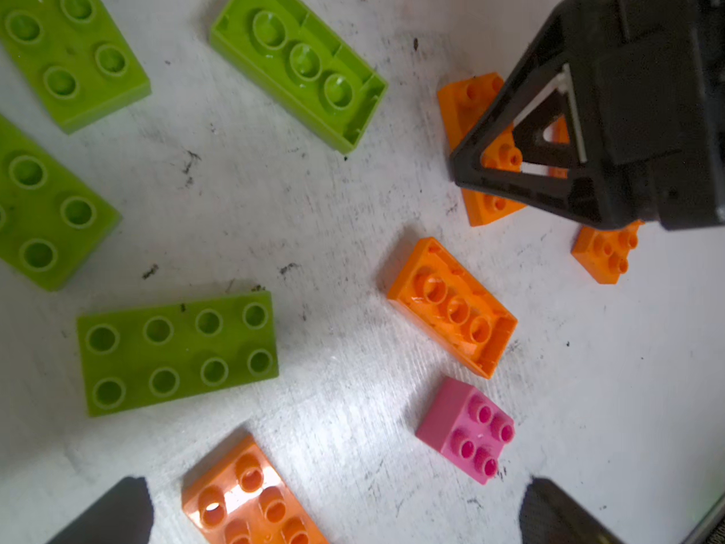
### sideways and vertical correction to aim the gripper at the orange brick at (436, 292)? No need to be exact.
5 cm to the right and 1 cm up

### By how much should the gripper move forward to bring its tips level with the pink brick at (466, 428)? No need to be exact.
about 6 cm

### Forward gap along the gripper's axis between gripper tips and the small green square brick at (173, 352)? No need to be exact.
about 4 cm

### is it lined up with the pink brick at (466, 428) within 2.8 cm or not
no

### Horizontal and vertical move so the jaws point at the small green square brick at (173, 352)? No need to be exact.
6 cm to the left and 1 cm up

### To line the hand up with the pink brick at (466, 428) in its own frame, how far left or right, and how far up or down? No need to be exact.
6 cm to the right and 4 cm down

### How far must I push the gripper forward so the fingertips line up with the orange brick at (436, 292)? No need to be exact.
about 9 cm

